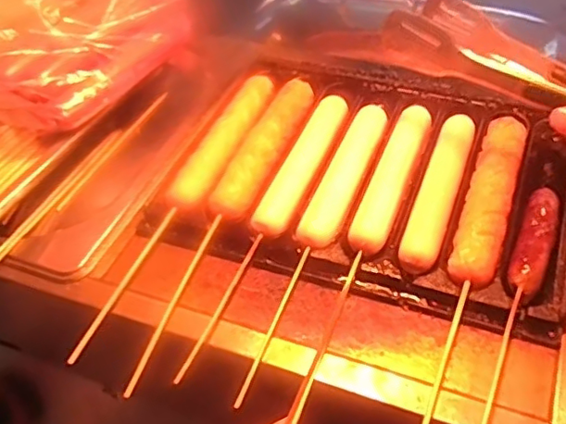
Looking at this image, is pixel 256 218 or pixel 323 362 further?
pixel 256 218

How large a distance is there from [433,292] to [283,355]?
0.109 metres

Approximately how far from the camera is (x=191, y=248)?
1.408 ft

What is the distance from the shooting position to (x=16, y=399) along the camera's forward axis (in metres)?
0.559

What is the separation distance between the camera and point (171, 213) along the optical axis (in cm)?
45.1

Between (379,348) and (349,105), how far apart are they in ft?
0.793

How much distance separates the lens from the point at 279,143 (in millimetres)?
487

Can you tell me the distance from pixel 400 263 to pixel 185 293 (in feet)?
0.499

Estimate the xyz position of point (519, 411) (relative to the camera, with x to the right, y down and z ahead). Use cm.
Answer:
(13.6, 11.5, 32.8)

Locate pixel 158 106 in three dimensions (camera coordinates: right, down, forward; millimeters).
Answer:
(-120, -102, 563)

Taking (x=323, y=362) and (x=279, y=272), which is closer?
(x=323, y=362)

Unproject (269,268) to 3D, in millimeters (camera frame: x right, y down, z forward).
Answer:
(-10, 41, 411)

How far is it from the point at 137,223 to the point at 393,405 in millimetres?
236

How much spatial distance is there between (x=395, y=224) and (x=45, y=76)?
302mm

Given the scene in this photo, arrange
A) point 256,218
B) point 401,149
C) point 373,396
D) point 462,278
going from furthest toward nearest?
1. point 401,149
2. point 256,218
3. point 462,278
4. point 373,396

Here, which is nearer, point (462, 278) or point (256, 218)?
point (462, 278)

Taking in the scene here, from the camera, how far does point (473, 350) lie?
0.357 metres

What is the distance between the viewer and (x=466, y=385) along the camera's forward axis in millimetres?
344

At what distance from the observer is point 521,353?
351 mm

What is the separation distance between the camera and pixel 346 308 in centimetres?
38.5

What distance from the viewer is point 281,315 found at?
386mm

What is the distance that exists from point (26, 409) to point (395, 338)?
393mm

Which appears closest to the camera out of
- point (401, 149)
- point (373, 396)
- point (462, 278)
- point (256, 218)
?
point (373, 396)
